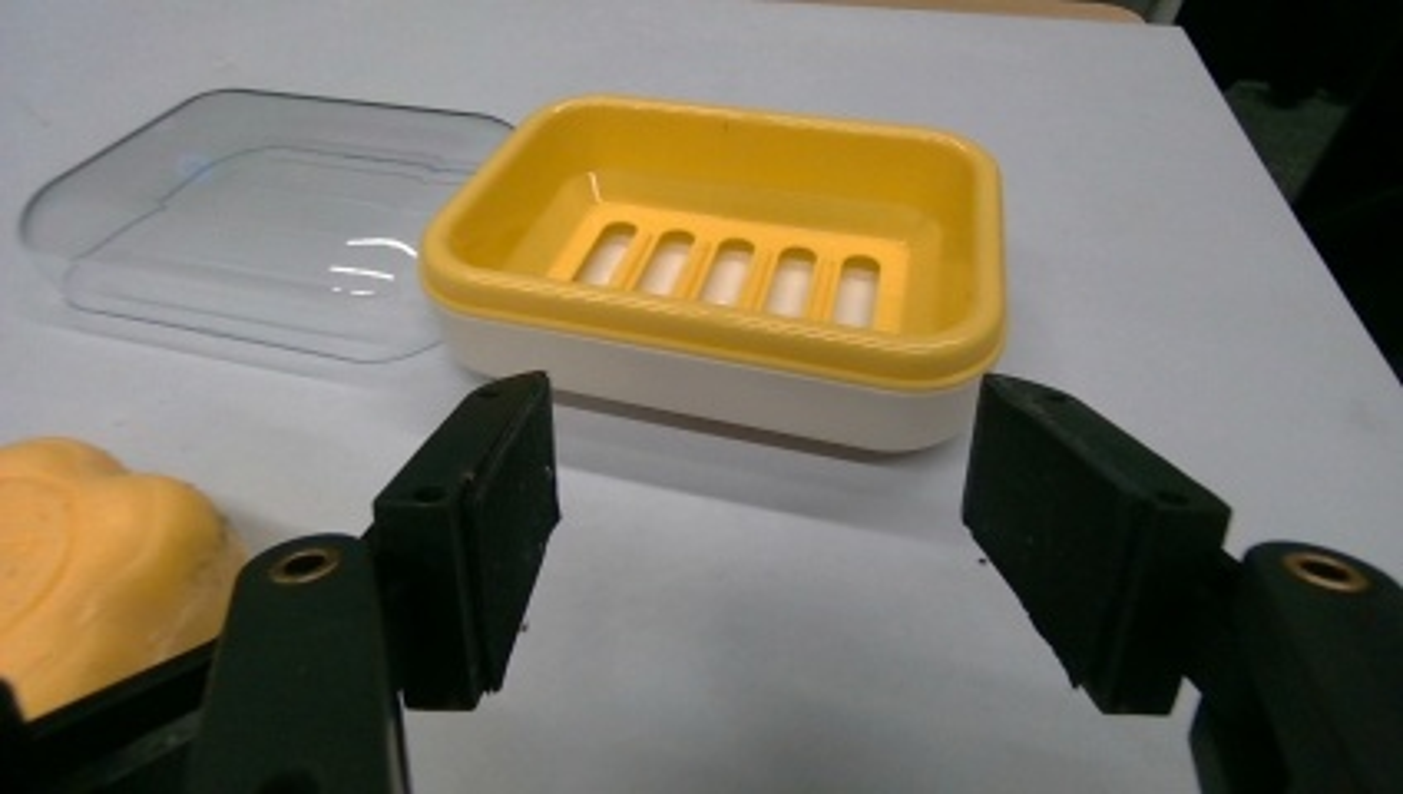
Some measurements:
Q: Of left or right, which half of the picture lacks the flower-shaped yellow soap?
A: right
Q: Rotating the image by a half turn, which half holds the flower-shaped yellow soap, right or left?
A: right
